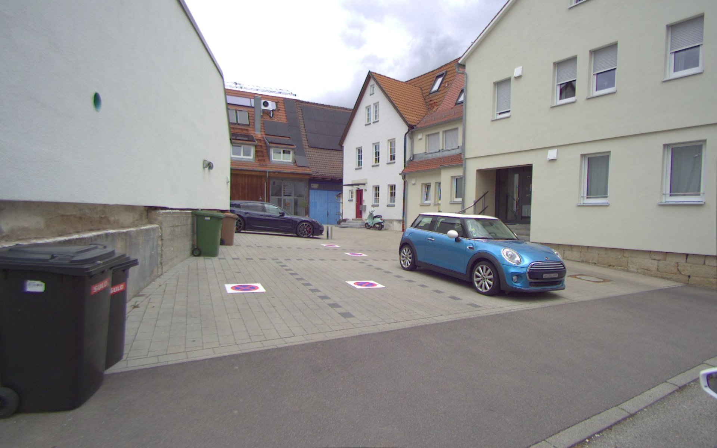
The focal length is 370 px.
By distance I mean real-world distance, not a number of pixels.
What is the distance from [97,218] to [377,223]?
18.3 m

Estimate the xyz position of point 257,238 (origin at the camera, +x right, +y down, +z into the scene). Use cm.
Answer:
(-358, 39, 1271)

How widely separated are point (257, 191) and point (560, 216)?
80.9 ft

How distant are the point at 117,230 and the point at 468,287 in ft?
18.8

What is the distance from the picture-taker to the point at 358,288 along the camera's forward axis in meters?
6.43

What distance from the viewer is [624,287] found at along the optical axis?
25.7 ft

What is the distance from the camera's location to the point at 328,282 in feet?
22.1

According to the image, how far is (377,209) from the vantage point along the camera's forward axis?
23745 millimetres

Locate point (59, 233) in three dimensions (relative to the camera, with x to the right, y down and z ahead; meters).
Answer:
(-3.04, 0.06, 3.72)

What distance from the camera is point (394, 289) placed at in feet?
21.3

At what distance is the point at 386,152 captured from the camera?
75.8 ft

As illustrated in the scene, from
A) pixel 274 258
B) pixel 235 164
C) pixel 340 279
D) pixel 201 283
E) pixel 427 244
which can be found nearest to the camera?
pixel 201 283

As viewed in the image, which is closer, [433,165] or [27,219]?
[27,219]

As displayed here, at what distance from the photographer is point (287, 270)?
7578 millimetres

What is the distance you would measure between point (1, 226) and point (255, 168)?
91.8ft

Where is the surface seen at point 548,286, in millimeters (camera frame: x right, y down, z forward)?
(3342, 1033, 6558)

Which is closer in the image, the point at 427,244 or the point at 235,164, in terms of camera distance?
the point at 427,244

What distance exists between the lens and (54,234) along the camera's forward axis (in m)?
3.62

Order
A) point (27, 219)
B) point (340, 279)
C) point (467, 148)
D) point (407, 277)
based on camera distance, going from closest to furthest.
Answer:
point (27, 219)
point (340, 279)
point (407, 277)
point (467, 148)

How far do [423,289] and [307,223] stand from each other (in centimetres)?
1048

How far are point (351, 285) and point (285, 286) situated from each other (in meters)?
1.20

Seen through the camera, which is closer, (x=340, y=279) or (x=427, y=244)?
(x=340, y=279)

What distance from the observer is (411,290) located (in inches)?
258
